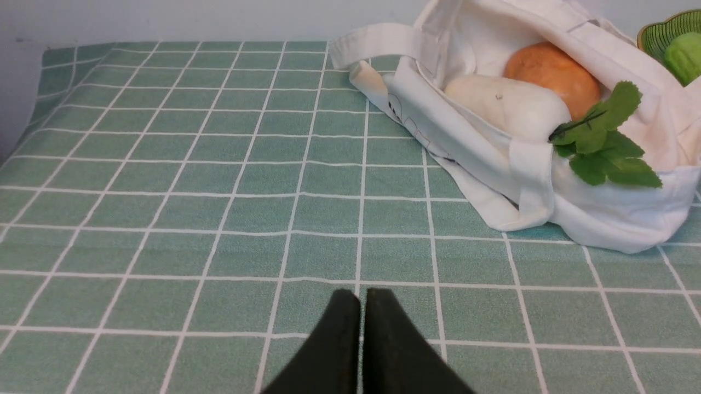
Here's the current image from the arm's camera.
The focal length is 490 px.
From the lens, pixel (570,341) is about 11 in away.
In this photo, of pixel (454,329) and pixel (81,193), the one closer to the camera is pixel (454,329).
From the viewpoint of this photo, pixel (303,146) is 16 in away.
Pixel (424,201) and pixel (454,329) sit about 4 in from each other.
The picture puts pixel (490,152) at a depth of 13 in.
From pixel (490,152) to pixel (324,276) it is 5 in.
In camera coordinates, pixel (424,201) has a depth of 14 in.
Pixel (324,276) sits 12 in from the camera.
